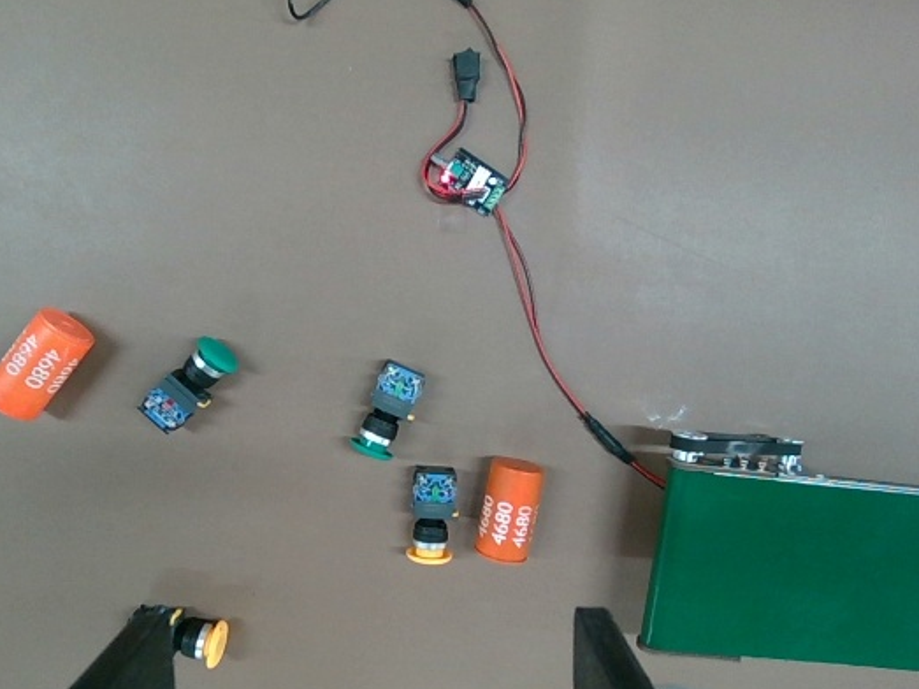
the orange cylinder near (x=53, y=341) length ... 8.9 cm
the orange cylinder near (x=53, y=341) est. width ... 4.5 cm
